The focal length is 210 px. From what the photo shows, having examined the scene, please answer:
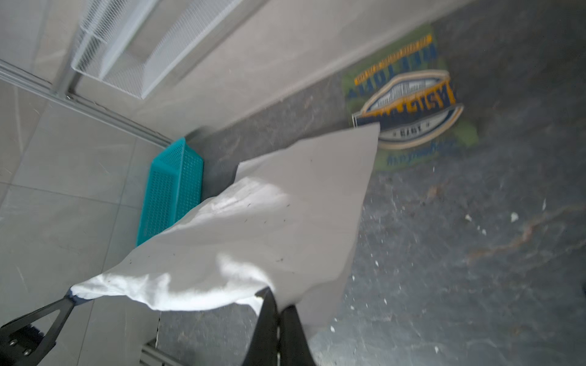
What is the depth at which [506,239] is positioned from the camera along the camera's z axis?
294 mm

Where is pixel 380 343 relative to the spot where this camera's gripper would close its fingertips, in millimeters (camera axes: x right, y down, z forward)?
(158, 199, 246)

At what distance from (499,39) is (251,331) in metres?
0.742

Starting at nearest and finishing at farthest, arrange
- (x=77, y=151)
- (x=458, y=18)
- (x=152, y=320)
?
(x=458, y=18) → (x=77, y=151) → (x=152, y=320)

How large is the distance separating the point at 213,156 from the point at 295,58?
44.1cm

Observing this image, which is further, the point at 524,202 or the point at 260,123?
the point at 260,123

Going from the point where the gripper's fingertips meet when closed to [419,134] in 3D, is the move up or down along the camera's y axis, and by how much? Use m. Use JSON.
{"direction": "up", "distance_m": 0.139}

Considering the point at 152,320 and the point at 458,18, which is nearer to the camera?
the point at 458,18

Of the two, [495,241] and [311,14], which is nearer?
[495,241]

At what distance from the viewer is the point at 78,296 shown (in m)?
0.307

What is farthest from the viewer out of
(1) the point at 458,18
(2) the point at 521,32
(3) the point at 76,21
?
(3) the point at 76,21

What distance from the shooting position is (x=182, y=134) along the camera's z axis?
2.817 feet

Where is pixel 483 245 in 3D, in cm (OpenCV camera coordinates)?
(29.5, 8.7, 30.4)

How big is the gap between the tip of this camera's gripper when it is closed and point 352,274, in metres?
0.345

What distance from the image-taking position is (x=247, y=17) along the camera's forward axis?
452 mm

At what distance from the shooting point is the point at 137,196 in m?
0.775

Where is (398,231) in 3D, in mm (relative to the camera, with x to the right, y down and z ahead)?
(205, 81, 371)

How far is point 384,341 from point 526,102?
1.379 feet

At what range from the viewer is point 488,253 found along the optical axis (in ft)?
0.982

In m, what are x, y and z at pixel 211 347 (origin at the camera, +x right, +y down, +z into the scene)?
(-0.194, 0.403, 0.540)

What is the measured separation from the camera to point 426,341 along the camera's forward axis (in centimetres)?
31.1

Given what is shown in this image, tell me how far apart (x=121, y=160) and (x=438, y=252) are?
3.166 ft

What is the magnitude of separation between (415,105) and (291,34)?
0.313m

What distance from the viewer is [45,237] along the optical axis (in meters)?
0.569

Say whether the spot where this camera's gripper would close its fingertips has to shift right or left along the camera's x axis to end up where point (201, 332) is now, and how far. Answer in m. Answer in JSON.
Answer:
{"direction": "left", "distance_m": 0.233}

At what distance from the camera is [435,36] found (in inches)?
16.86

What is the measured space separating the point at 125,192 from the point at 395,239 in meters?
0.866
